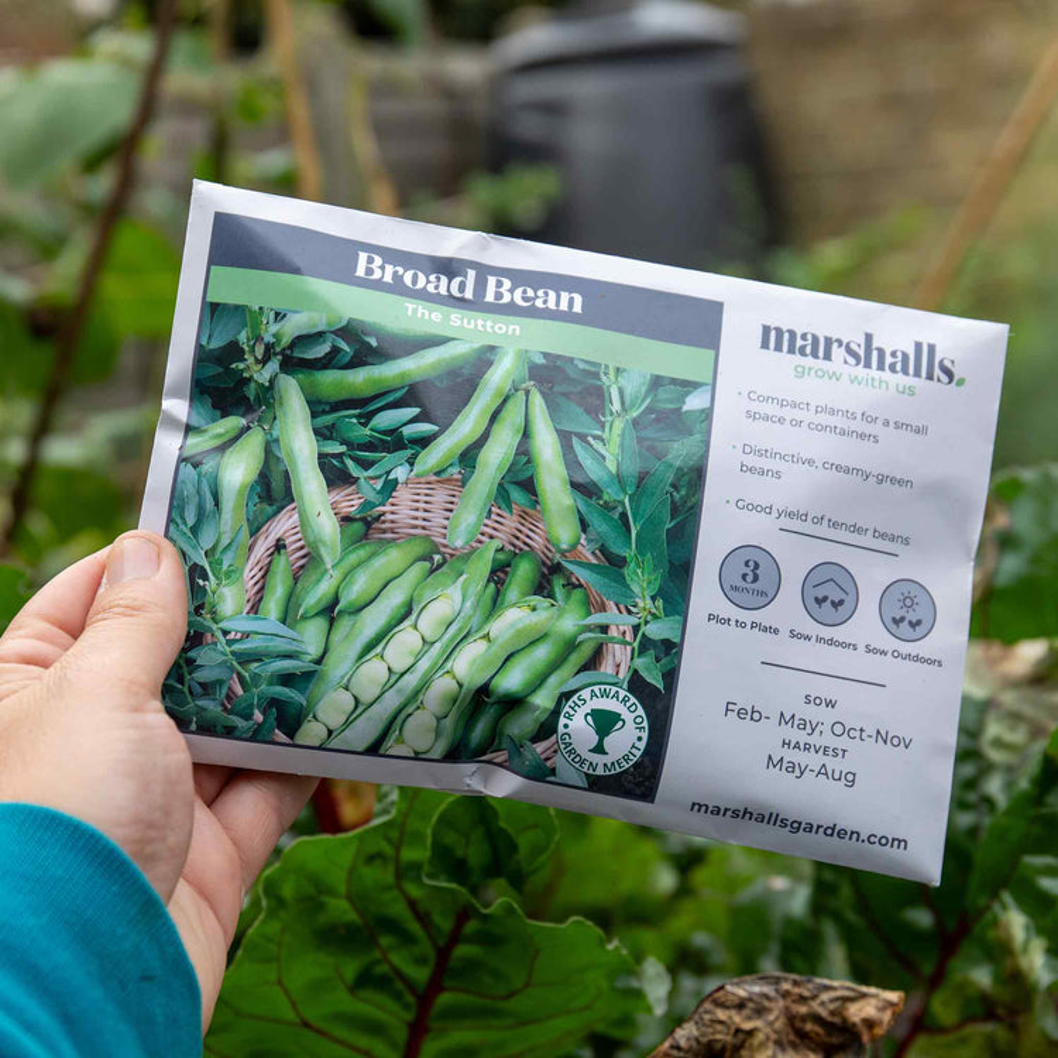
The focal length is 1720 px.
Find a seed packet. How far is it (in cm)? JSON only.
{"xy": [572, 529], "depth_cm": 33.5}
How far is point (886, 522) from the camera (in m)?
0.34
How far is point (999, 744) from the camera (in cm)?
39.8
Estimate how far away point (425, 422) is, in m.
0.33
